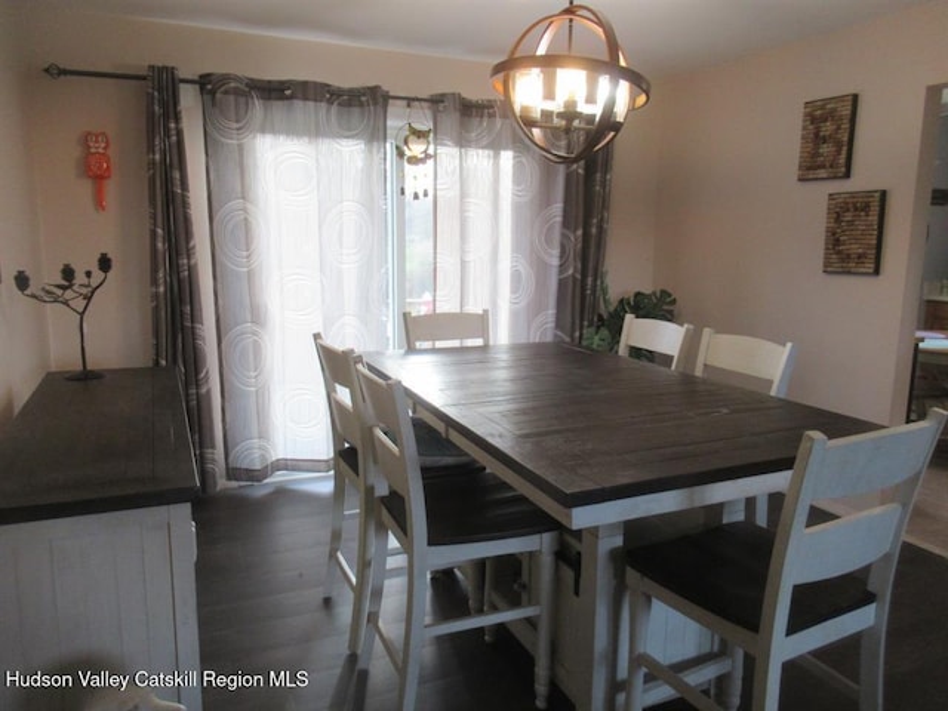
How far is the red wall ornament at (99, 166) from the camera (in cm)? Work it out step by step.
Endpoints: (95, 131), (101, 212)
Physical size ~ 37.2 cm
Size in the image = sqrt((101 - 95)**2 + (212 - 131)**2) = 81 px
Focal length ~ 650 px
Depth = focal length * physical size / size in the image = 650 * 37.2 / 81 = 298.5 cm
